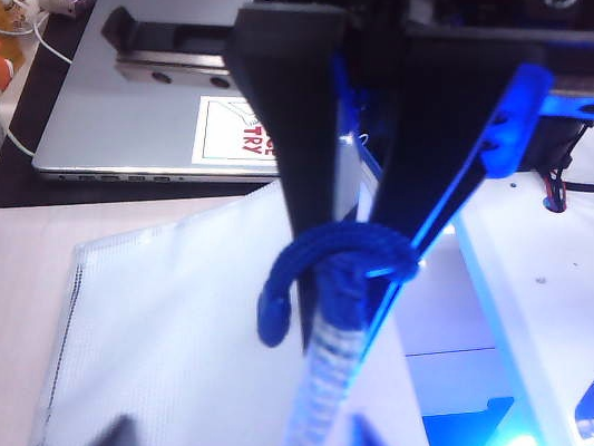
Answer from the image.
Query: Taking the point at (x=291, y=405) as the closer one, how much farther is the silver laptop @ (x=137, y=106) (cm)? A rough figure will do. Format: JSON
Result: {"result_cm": 14}
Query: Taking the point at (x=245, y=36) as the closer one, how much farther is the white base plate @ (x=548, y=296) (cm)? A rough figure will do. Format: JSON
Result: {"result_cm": 27}
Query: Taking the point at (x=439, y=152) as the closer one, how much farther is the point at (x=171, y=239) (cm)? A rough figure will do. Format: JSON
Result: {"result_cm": 30}
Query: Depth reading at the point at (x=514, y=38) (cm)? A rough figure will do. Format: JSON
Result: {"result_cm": 10}
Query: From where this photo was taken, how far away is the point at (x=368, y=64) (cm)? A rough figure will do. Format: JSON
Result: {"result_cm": 12}
